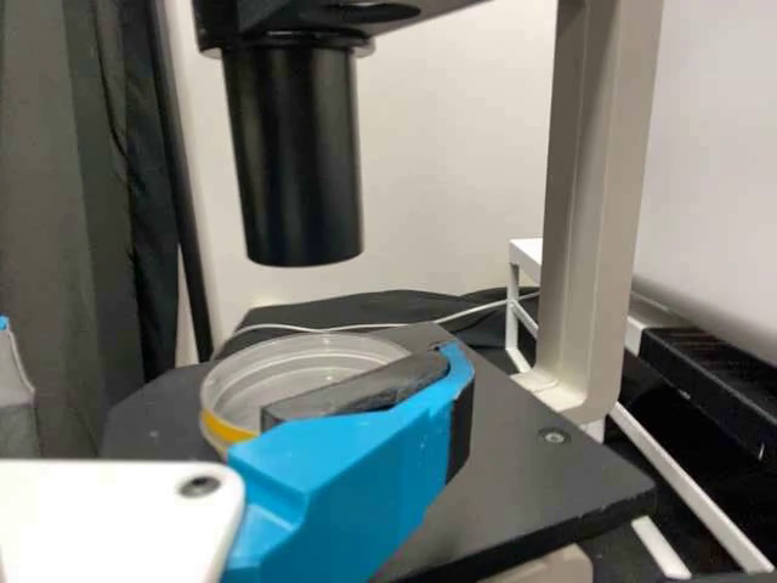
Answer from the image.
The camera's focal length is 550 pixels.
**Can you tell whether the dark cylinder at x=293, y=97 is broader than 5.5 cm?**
nope

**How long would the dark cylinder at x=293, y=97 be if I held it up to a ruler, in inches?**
2.7 in

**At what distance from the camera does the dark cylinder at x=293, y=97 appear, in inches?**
6.7 in

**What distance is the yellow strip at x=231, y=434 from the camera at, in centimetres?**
19.7 cm

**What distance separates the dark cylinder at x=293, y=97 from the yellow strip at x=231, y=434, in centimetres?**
11.8 cm

